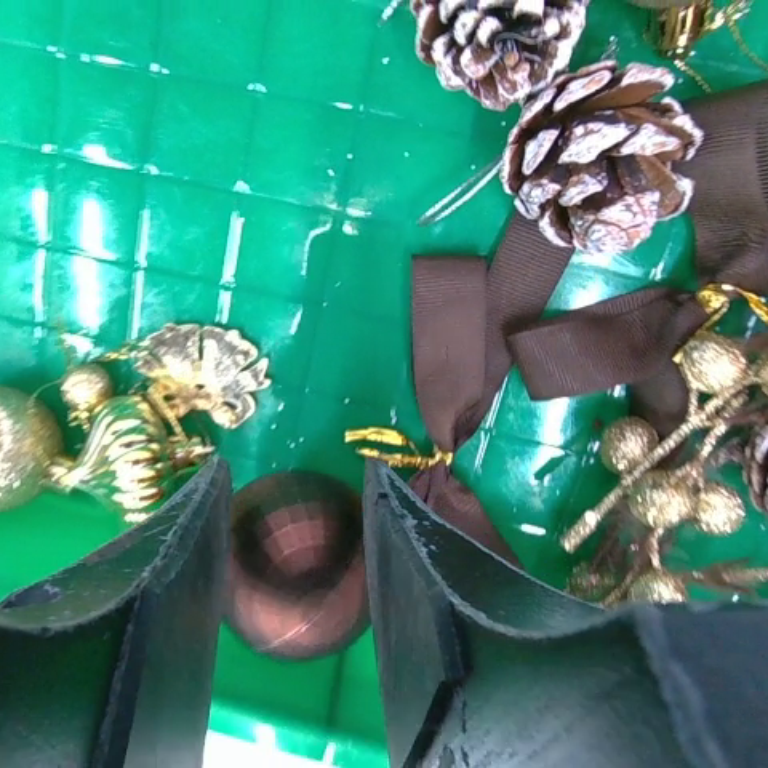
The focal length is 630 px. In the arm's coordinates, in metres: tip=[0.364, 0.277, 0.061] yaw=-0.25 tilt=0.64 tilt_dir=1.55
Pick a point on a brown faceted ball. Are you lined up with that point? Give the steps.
Brown faceted ball: pixel (298, 575)
Going straight down, the gripper lands at: (297, 474)
Gap right in the image ≈ 0.004 m
Gap up in the image ≈ -0.015 m
Image right, in the arm's axes = (cos(yaw), sin(yaw)) = (cos(-0.25), sin(-0.25)) = (0.969, -0.247)
Image up, in the arm's axes = (-sin(yaw), cos(yaw)) = (0.247, 0.969)
Move = gap right * image right + gap up * image up = 0.004 * (0.969, -0.247) + (-0.015) * (0.247, 0.969) = (0.000, -0.016) m
Target = tip + move = (0.364, 0.277) + (0.000, -0.016) = (0.364, 0.261) m
Distance to move = sqrt(0.000^2 + (-0.016)^2) = 0.016 m
Lined up (within 0.02 m)? 0.016 < 0.02, so yes
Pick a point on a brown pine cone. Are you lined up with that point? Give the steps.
Brown pine cone: pixel (592, 151)
Going straight down, the gripper lands at: (297, 474)
Gap right in the image ≈ 0.058 m
Gap up in the image ≈ 0.072 m
Image right, in the arm's axes = (cos(yaw), sin(yaw)) = (cos(-0.25), sin(-0.25)) = (0.969, -0.247)
Image up, in the arm's axes = (-sin(yaw), cos(yaw)) = (0.247, 0.969)
Move = gap right * image right + gap up * image up = 0.058 * (0.969, -0.247) + 0.072 * (0.247, 0.969) = (0.074, 0.055) m
Target = tip + move = (0.364, 0.277) + (0.074, 0.055) = (0.438, 0.332) m
Distance to move = sqrt(0.074^2 + 0.055^2) = 0.092 m
Lined up (within 0.02 m)? 0.092 >= 0.02, so no
